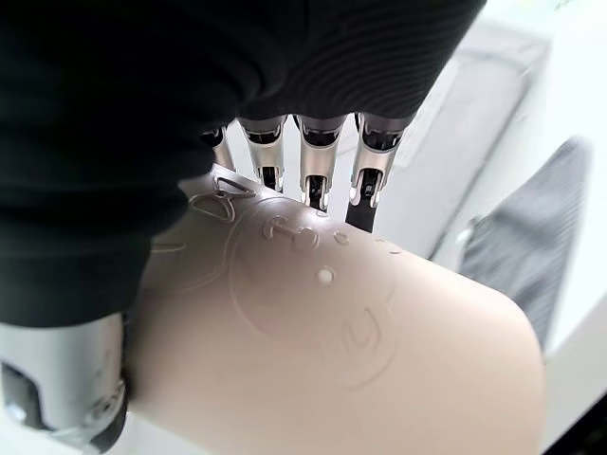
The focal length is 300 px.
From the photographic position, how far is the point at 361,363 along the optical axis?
0.087 meters

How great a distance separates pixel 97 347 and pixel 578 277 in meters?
0.303

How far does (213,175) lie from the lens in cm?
9.8

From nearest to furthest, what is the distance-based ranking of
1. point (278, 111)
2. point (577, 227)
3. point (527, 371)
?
point (278, 111)
point (527, 371)
point (577, 227)

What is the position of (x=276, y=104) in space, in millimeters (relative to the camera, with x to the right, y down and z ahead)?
(-4, -36, 77)

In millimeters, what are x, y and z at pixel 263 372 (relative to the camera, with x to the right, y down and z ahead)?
(-7, 36, 83)

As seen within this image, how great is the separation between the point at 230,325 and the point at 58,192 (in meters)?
0.054

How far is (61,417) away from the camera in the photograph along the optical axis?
0.063 m

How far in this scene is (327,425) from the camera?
3.19 inches

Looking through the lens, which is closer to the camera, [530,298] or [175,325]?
[175,325]

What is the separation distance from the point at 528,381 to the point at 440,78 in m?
0.728

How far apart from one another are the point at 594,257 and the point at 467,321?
0.201 m

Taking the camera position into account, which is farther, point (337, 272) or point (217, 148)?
point (217, 148)

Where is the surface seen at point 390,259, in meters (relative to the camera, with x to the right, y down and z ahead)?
(0.033, 0.005, 0.099)

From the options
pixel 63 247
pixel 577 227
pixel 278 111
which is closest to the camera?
pixel 63 247

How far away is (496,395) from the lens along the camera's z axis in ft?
0.310

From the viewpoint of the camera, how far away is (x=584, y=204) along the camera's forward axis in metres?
0.256

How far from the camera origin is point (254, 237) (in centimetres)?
9.5

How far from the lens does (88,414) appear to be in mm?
67

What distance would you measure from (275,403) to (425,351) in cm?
4.9

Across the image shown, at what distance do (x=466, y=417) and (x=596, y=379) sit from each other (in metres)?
0.214

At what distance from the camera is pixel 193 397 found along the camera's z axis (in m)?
0.080

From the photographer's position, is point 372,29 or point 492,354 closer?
point 372,29
